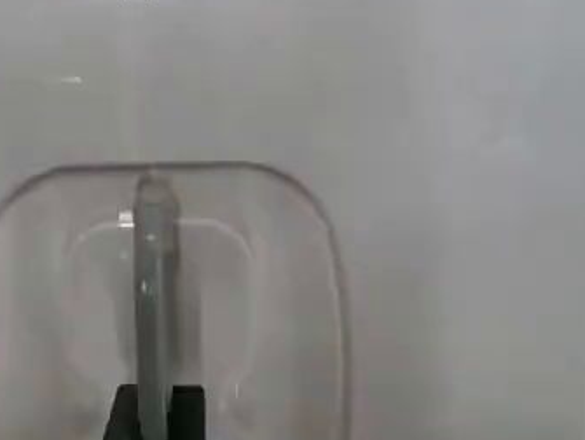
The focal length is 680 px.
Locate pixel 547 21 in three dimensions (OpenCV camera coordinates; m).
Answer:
(0.059, -0.046, 0.163)

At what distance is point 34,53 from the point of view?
0.15 metres

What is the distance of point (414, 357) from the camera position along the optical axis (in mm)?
179

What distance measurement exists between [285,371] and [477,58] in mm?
90

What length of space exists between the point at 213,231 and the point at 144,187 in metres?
0.02

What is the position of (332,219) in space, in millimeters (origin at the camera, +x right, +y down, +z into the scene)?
(9, 0, 167)

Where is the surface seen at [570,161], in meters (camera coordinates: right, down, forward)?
(0.066, -0.014, 0.172)

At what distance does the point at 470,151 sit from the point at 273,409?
82 millimetres

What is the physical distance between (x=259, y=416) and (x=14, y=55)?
0.11 metres

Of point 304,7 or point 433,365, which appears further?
point 433,365

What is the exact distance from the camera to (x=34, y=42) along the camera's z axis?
0.478 ft

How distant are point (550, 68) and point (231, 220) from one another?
0.274 ft

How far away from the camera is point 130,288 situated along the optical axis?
167 mm

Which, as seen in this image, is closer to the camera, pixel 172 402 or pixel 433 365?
pixel 172 402

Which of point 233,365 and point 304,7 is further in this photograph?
point 233,365

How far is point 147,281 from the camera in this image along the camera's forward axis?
157 mm

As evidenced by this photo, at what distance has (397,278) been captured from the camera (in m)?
0.17

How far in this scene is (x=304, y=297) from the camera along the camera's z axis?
0.568 feet

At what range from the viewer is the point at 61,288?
164mm

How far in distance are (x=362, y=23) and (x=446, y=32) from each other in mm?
20

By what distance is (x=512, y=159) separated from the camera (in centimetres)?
17.0
